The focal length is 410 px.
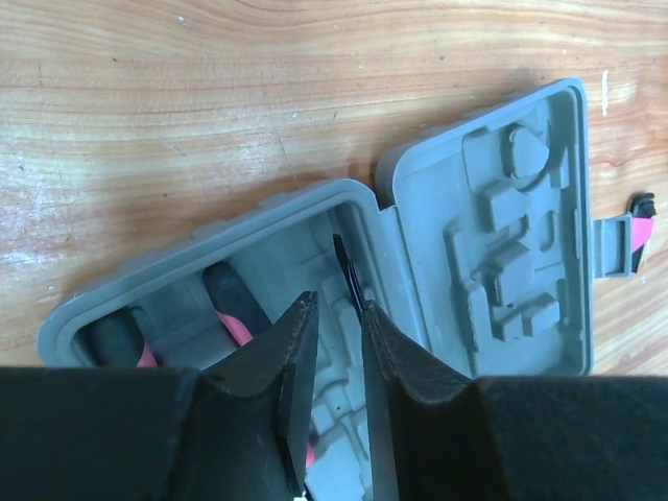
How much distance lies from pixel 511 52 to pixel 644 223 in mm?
181

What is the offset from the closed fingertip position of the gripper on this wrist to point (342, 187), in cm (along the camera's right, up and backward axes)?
(0.2, 4.3, -0.2)

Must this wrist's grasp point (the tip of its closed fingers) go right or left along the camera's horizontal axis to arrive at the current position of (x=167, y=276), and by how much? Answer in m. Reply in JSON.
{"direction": "left", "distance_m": 0.054}

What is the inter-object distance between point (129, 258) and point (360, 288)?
9.0cm

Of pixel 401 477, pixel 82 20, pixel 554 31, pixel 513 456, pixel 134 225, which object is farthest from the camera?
pixel 554 31

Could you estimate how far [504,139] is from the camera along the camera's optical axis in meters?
0.203

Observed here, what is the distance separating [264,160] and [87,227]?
6.6 centimetres

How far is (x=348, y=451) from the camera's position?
19.5 cm

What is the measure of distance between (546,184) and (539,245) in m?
0.037

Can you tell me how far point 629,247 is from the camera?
23.1 cm

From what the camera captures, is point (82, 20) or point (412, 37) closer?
point (82, 20)

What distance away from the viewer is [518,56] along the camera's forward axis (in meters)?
0.205

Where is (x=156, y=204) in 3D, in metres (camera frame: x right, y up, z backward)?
(-0.066, 0.018, -0.144)

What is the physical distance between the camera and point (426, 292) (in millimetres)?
189

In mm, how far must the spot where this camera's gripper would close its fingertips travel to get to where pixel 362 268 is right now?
28

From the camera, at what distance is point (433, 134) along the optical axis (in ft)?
0.560

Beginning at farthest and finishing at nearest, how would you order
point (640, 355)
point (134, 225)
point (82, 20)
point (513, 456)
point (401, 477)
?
point (640, 355) > point (134, 225) > point (82, 20) > point (401, 477) > point (513, 456)

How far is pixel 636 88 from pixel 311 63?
0.227 m

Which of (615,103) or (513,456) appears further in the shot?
(615,103)

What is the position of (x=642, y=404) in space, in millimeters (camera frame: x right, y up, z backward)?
(25, -12, -33)

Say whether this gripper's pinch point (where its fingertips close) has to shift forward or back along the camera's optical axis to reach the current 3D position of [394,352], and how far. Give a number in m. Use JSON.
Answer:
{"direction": "back", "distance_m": 0.058}

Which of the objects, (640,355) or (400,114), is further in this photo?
(640,355)

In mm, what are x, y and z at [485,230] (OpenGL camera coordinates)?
(76, 13, -212)

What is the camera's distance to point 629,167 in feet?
0.912

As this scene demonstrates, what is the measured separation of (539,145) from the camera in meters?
0.210

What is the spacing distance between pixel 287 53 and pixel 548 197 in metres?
0.161

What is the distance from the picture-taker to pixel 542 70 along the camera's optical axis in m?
0.215
